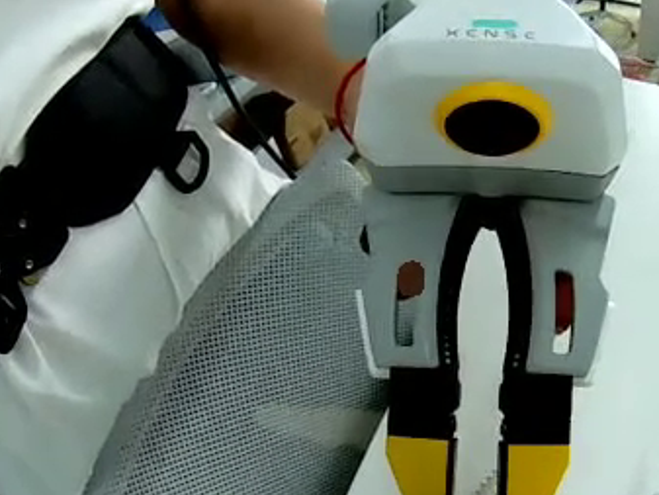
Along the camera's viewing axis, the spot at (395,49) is 85 millimeters out.
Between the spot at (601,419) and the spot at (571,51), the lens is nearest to the spot at (571,51).
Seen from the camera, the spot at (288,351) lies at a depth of 300 millimeters.
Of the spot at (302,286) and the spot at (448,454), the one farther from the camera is the spot at (302,286).
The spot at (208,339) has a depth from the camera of 277 millimeters.
